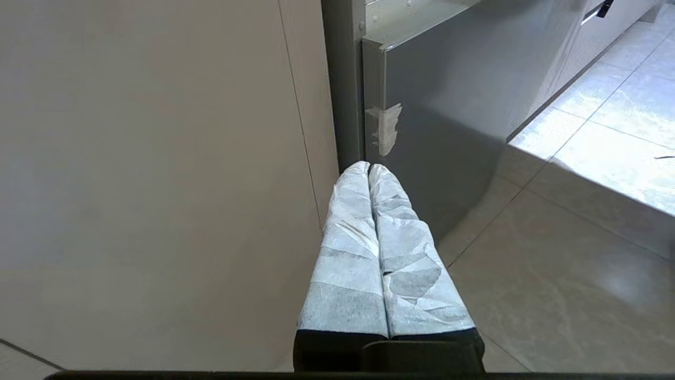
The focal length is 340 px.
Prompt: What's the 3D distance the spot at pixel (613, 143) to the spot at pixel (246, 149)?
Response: 171.1 centimetres

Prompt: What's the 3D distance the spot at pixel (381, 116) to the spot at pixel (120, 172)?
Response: 40.5 centimetres

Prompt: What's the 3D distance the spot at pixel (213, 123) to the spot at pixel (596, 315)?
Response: 124.5 centimetres

